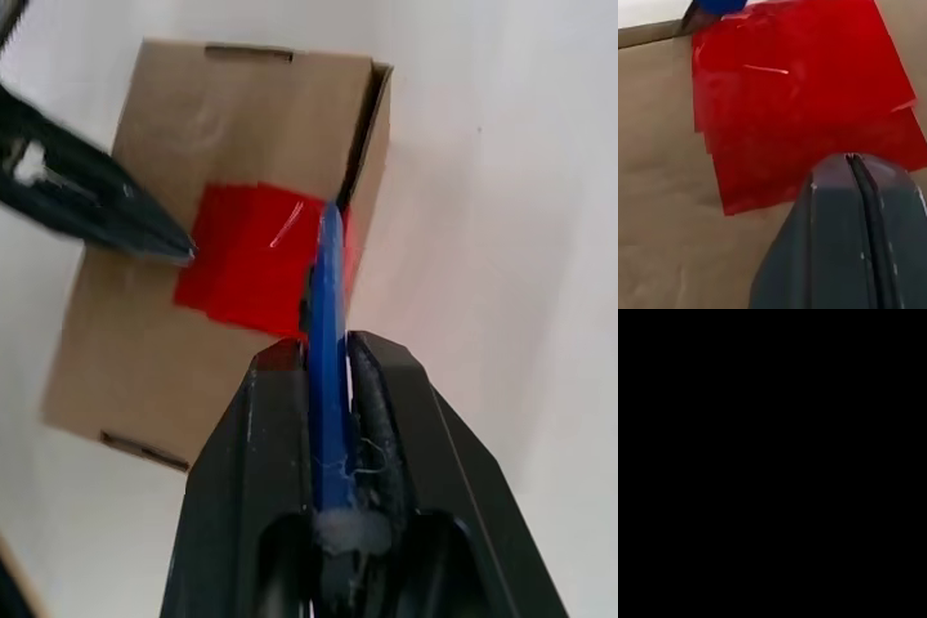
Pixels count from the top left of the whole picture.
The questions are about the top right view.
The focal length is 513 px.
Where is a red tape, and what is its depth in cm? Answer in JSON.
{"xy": [798, 93], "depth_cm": 11.7}
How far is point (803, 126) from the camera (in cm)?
11.2
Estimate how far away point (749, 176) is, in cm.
10.6
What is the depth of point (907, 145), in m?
0.11
